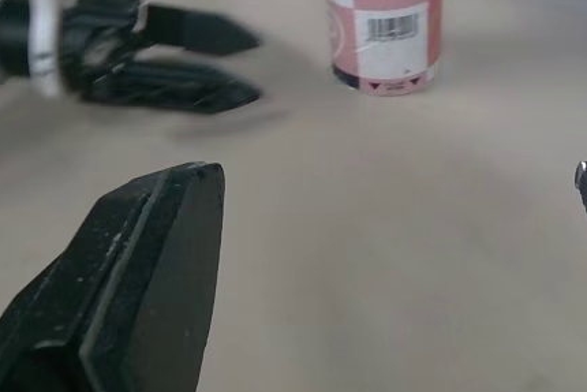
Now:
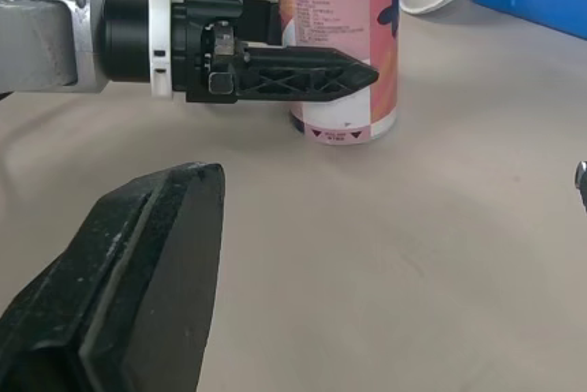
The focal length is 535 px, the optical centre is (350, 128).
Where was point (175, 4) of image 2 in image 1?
moved
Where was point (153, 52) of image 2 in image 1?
moved
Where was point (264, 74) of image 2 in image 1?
moved
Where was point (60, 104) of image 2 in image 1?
hidden
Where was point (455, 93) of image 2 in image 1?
[530, 62]
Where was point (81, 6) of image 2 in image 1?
moved
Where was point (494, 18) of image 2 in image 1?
out of view
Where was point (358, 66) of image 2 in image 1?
moved
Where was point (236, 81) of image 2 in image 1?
moved
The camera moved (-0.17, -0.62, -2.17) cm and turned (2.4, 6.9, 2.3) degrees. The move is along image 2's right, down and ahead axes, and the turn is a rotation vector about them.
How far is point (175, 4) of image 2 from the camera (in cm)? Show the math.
In image 1: it moved, so can't triangulate
Depth by eye ~ 26.2 cm
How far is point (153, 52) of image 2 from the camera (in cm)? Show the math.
In image 1: it moved, so can't triangulate
Depth by eye ~ 25.9 cm
